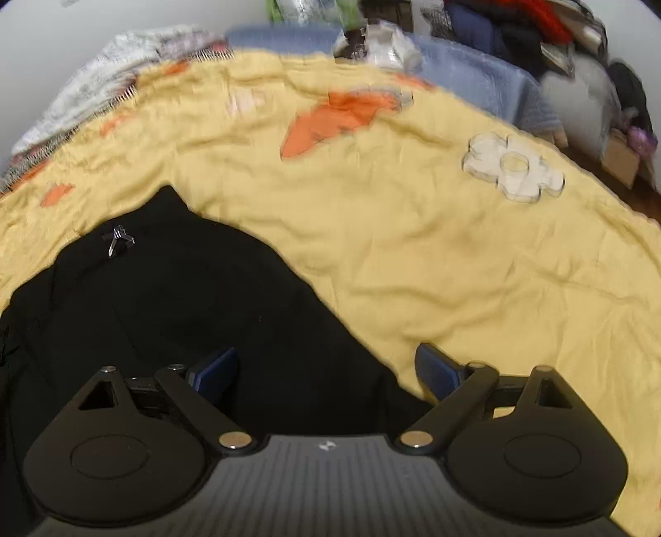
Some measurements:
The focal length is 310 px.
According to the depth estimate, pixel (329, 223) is 20.1 centimetres from the camera.
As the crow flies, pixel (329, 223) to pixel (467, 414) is 15.7 centimetres.
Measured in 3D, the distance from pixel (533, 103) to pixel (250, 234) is 58.9 centimetres.
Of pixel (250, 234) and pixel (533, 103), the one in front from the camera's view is pixel (250, 234).
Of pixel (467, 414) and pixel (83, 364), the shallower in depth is pixel (467, 414).
